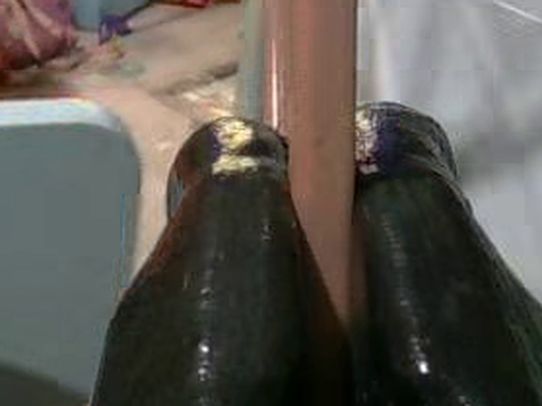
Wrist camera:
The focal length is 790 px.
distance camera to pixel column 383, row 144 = 3.3 in
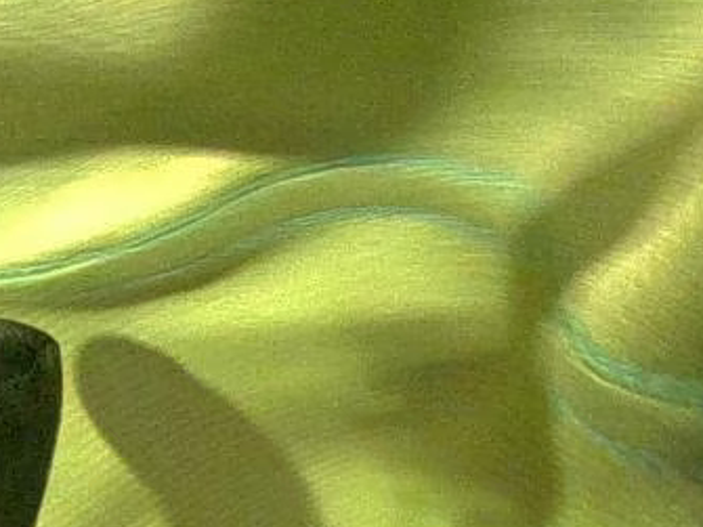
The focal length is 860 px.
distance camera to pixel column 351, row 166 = 3.5 in
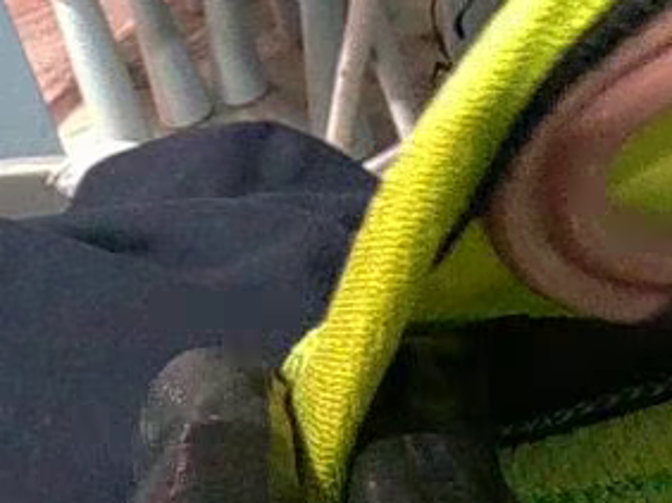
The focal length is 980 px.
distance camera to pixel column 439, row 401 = 3.0 in
